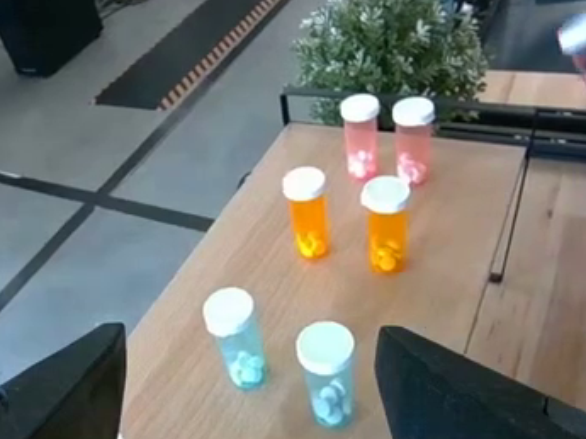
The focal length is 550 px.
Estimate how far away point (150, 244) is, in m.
1.965
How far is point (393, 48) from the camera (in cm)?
50.2
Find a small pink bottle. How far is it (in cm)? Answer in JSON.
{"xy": [415, 109], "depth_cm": 37.3}
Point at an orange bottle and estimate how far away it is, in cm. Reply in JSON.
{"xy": [304, 181], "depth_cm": 34.5}
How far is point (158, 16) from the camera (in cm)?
340.5
